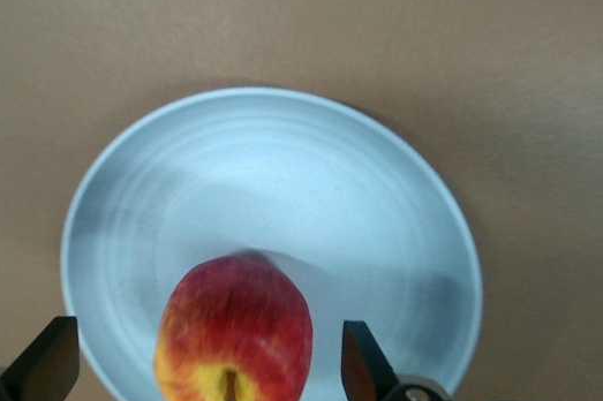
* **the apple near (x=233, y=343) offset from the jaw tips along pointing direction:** 0.9 centimeters
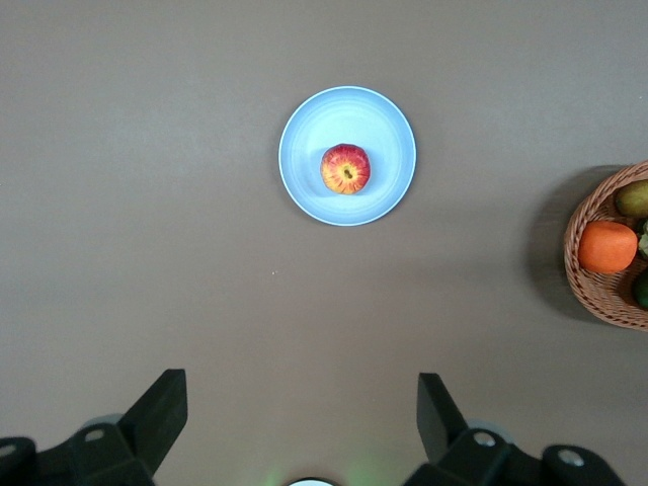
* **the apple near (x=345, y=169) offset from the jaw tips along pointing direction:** 38.0 centimeters
